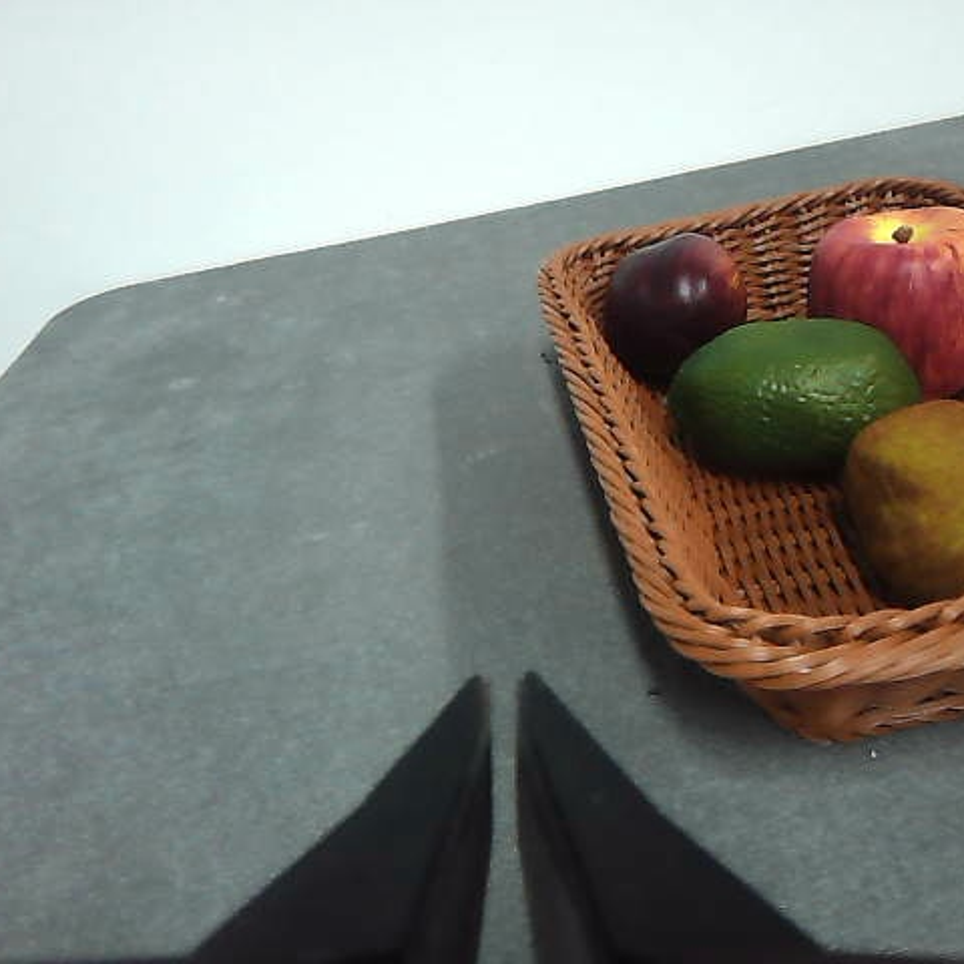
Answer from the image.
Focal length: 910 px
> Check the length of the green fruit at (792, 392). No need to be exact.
9 centimetres.
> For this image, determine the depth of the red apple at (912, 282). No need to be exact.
33 centimetres.
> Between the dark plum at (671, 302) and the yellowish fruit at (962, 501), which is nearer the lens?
The yellowish fruit.
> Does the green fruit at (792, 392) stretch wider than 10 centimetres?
No.
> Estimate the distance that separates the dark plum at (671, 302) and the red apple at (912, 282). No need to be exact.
9 centimetres.
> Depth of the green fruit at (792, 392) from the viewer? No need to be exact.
31 centimetres.
